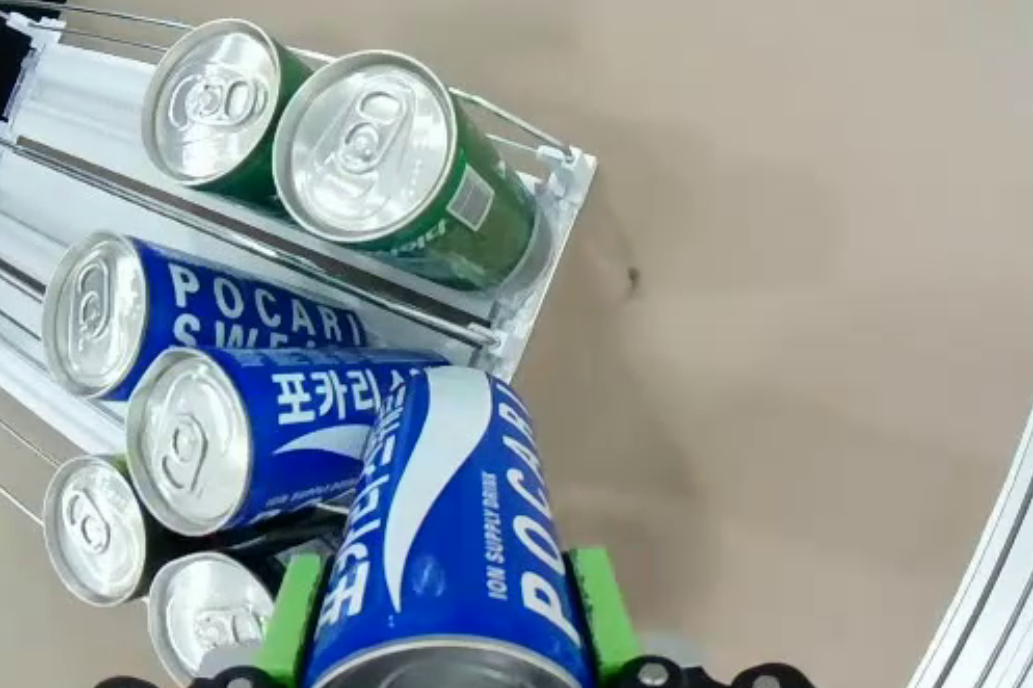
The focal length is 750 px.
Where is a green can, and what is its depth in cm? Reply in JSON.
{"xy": [387, 171], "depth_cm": 18.6}
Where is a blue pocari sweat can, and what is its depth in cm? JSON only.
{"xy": [445, 680], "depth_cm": 10.3}
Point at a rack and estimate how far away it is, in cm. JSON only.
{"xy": [67, 150], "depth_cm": 39.8}
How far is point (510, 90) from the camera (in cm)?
32.6
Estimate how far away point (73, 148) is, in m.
0.40
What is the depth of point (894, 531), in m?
0.27
